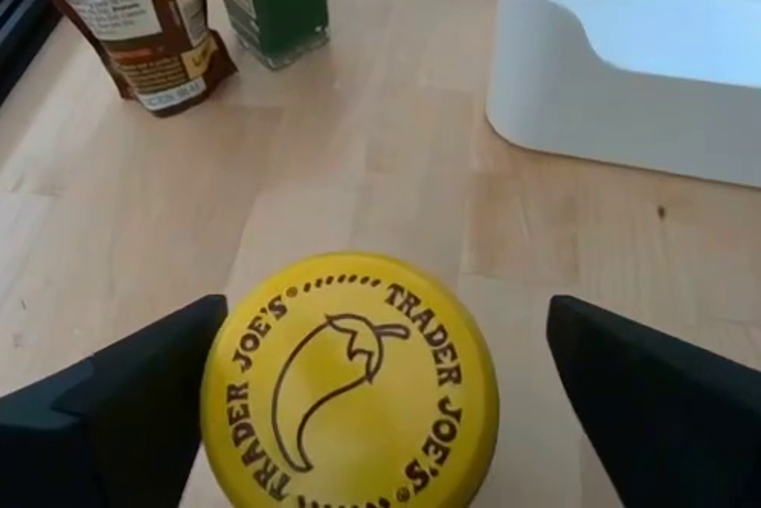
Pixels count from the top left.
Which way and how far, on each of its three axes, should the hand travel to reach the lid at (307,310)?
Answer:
1.6 cm to the left, 1.7 cm up and 2.5 cm back.
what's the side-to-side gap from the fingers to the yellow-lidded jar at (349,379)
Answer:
0.9 cm to the left.
